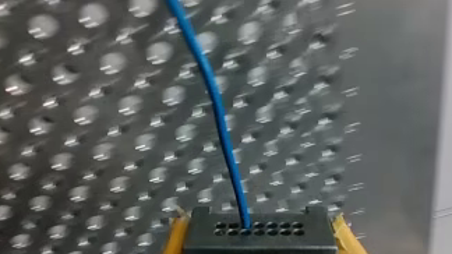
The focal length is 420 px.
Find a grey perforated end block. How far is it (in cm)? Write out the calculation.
Pixel: (288, 243)
Edge pixels: (184, 241), (334, 241)
Apparent size = 334 - 184 = 150 px
Actual size: about 3.9 cm
Depth = focal length * actual size / apparent size = 420 * 3.9 / 150 = 10.9 cm
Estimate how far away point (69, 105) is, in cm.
18.4
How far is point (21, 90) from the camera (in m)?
0.177
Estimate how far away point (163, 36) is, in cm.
17.5
